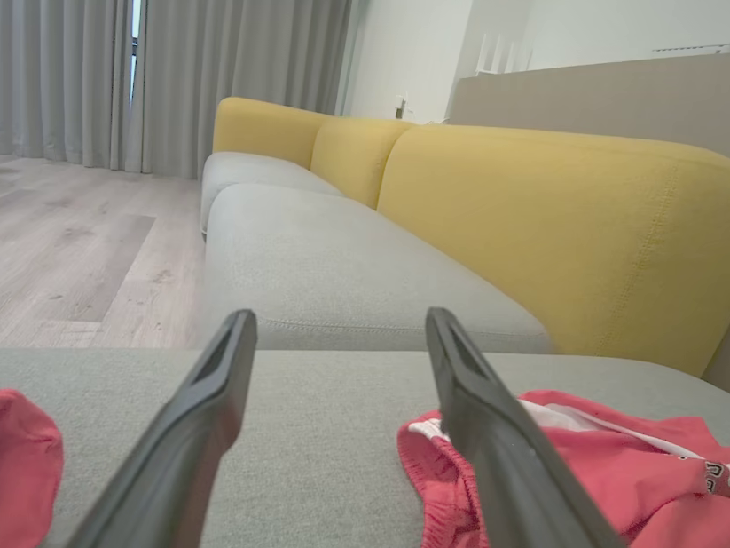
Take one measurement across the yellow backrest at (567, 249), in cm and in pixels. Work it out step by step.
Real span ≈ 41.2 cm
Opposite edges: (552, 339), (587, 135)
Span in the image = √((587 − 552)² + (339 − 135)²) = 207 px
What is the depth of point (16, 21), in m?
2.718
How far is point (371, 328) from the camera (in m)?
0.622
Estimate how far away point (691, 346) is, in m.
0.761
